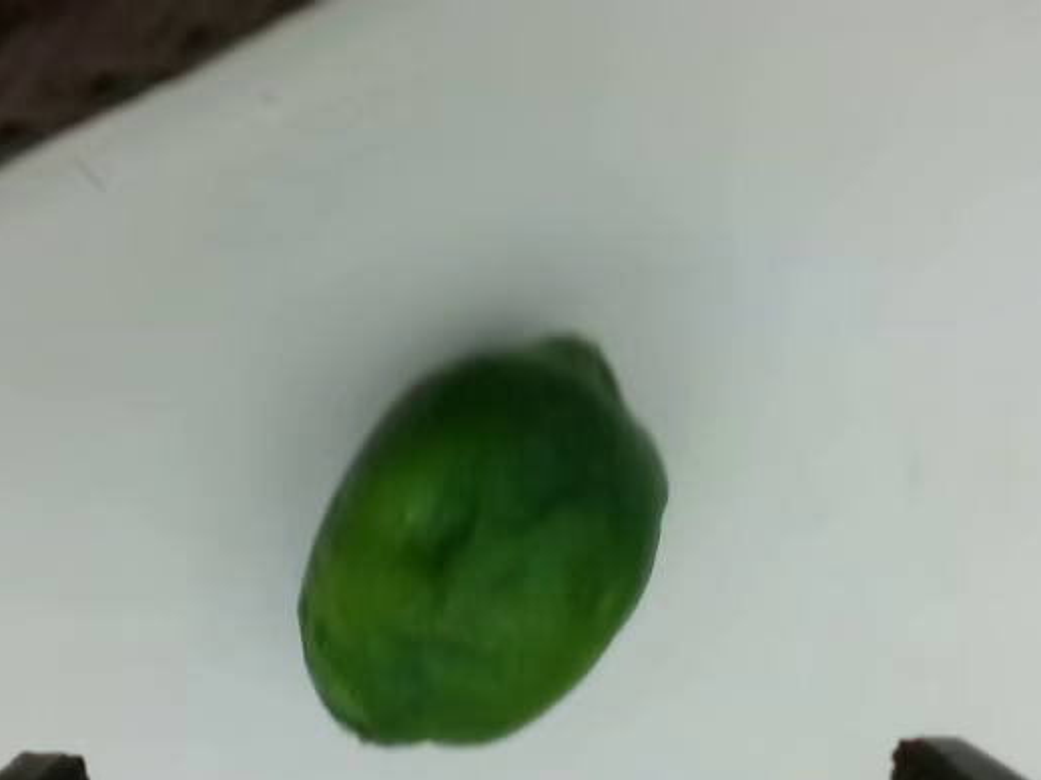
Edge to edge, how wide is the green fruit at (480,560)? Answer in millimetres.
57

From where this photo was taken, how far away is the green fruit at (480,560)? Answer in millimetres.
206

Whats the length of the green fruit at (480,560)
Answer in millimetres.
88

